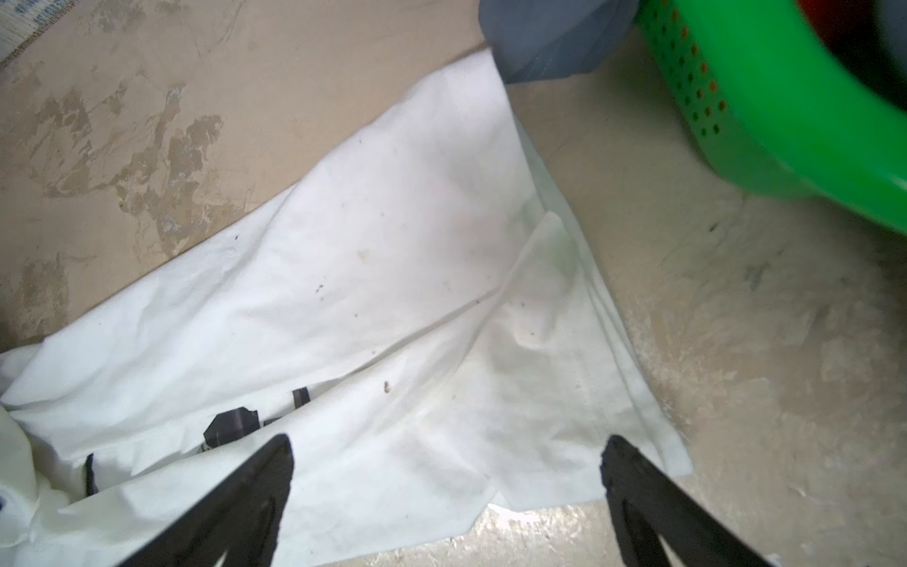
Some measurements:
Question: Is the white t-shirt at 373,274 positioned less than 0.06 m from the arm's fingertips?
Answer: No.

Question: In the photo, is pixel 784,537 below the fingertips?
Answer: Yes.

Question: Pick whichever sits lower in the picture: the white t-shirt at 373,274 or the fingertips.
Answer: The fingertips.

